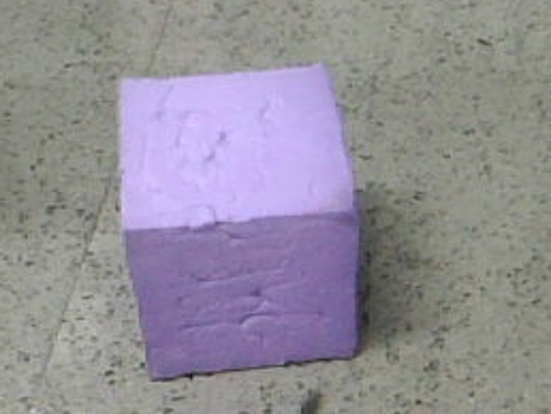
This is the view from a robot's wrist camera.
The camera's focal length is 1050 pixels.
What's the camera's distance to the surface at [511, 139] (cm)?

35.9 cm.

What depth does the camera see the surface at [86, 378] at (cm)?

29.3 cm.

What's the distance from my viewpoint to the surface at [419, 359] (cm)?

29.3 cm.

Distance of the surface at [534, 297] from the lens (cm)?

30.8 cm.

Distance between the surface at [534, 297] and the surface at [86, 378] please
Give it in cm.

13.2 cm.

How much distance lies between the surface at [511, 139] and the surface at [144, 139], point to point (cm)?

14.2 cm.

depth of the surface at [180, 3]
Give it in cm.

42.8 cm.

